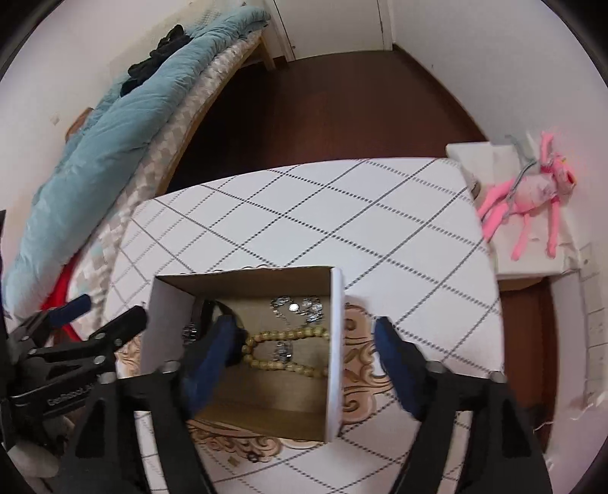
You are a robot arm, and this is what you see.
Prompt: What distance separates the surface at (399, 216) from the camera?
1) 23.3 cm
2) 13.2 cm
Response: 1)

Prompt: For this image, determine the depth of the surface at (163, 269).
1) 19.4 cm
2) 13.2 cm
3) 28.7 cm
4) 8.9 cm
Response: 3)

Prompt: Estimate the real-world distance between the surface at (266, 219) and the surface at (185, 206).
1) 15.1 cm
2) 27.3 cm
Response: 1)

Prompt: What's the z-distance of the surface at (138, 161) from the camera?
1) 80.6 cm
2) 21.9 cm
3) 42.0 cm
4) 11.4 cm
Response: 3)

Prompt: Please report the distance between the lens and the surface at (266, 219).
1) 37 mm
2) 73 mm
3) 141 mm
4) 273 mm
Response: 4)

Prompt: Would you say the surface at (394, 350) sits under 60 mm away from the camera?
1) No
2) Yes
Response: 1)

